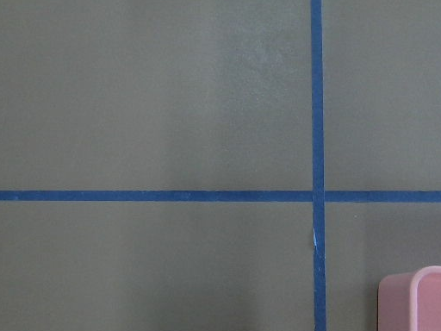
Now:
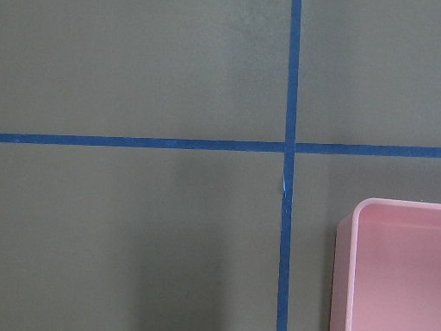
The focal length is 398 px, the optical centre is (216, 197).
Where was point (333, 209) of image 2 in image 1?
[372, 264]
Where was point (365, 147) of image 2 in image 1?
[404, 193]
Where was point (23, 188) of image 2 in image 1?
[23, 251]
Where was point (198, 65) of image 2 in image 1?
[212, 108]
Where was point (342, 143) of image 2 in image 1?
[377, 189]
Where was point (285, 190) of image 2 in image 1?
[316, 244]
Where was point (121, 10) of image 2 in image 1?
[126, 53]
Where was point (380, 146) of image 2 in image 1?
[420, 192]
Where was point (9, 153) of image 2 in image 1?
[8, 213]
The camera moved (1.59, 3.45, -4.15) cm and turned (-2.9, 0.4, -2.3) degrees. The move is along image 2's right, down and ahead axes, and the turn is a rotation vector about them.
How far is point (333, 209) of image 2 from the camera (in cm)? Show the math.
Match in image 1: (372, 264)
Lens distortion: small
With the camera's turn undone = (372, 264) rotated by (2.9, -0.4, 2.3) degrees = (365, 249)
Disparity in y = 249 - 209 = 40 px
Pixels from centre = 249 - 197 = 52 px
Depth = (focal length * move down - pixels from centre * move ahead) / disparity = (398 * 3.45 - 52 * (-4.15)) / 40 = (1373.1 - (-215.8)) / 40 = 1588.9 / 40 = 39.7 cm
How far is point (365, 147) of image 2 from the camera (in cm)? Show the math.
Match in image 1: (404, 193)
Lens distortion: small
With the camera's turn undone = (404, 193) rotated by (2.9, -0.4, 2.3) degrees = (401, 180)
Disparity in x = 401 - 365 = 36 px
Pixels from centre = 401 - 216 = 185 px
Depth = (focal length * move right - pixels from centre * move ahead) / disparity = (398 * 1.59 - 185 * (-4.15)) / 36 = (632.82 - (-767.75)) / 36 = 1400.57 / 36 = 38.9 cm
